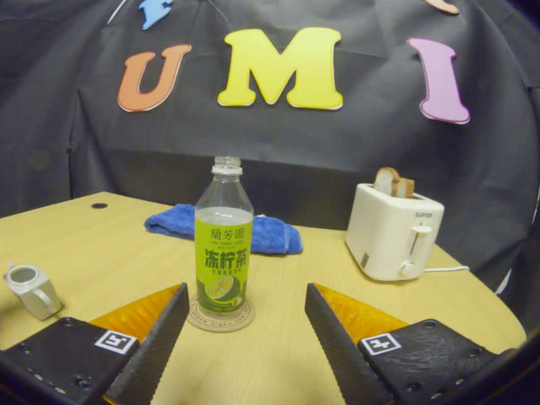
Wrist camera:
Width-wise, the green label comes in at 2.0 inches.
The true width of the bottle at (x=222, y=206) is 2.0 inches.
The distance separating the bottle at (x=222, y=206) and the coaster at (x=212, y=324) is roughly 5.7 inches.
